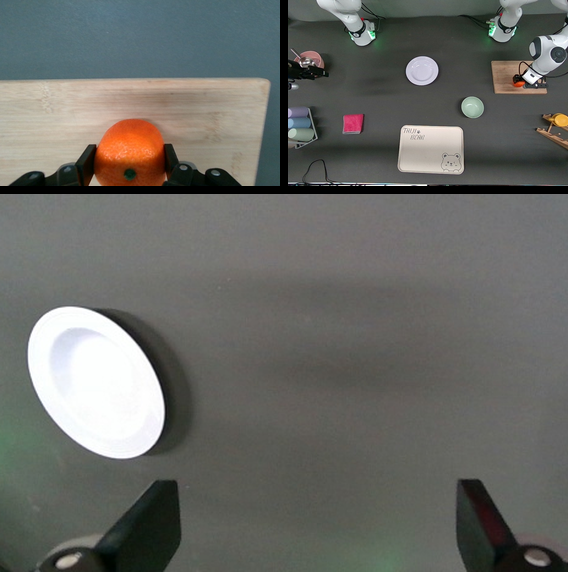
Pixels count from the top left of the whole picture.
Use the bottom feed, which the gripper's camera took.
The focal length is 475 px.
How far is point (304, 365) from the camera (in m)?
0.542
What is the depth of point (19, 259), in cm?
63.5
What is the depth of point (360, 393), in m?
0.531
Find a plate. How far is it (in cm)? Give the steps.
Position in the image: (96, 381)
Edges: (47, 314), (145, 451)
Size in the image = √((145 - 47)² + (451 - 314)²) = 168 px
Physical size ≈ 22.0 cm
Depth = focal length · physical size / size in the image = 475 · 22.0 / 168 = 62.2 cm
